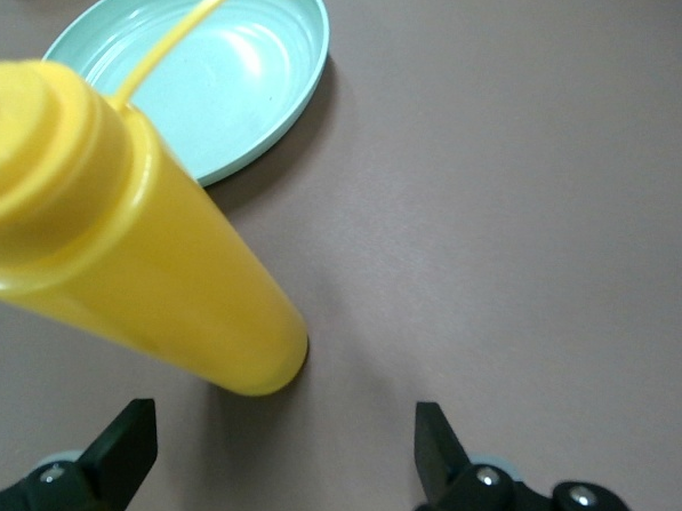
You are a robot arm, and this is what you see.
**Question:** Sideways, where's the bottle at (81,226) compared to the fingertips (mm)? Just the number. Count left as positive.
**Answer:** +30

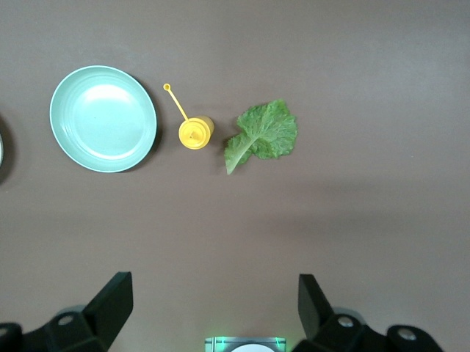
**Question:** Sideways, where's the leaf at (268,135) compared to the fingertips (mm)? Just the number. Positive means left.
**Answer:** -75

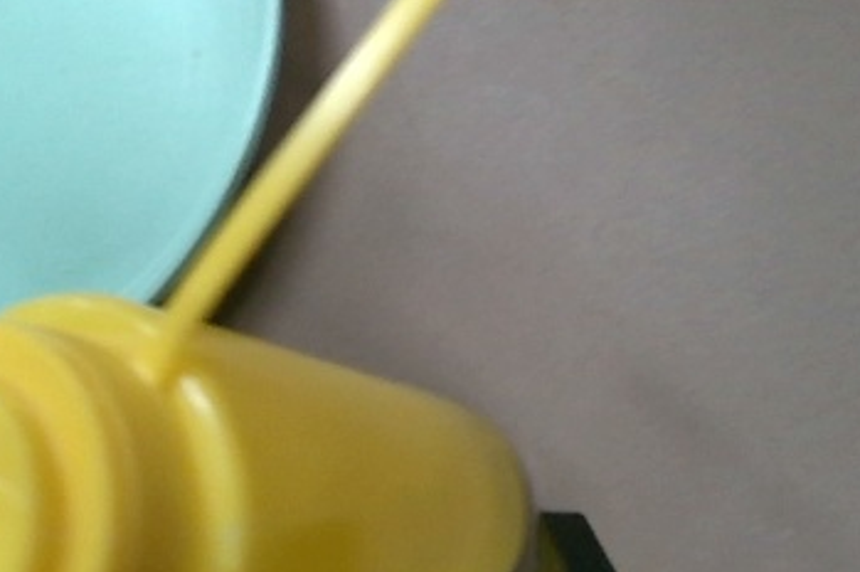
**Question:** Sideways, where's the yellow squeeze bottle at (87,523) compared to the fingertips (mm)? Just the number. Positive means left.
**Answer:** +10

